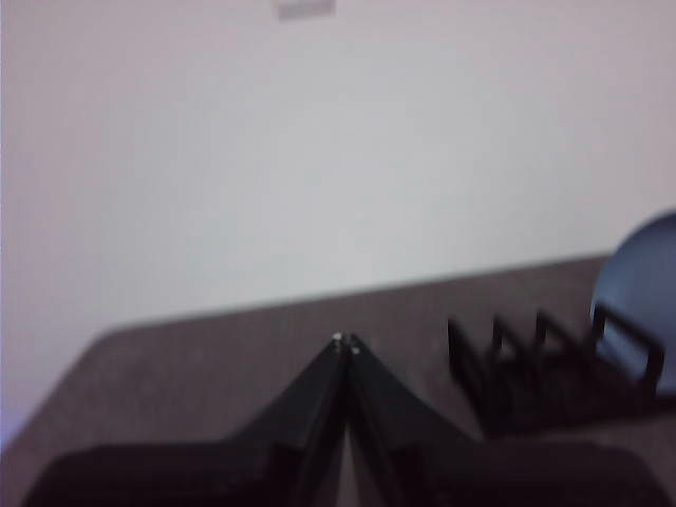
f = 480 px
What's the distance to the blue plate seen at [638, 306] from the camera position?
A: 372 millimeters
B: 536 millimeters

B

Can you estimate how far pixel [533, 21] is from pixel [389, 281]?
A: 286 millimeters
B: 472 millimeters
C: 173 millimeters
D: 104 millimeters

B

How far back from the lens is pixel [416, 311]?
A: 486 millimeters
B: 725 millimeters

B

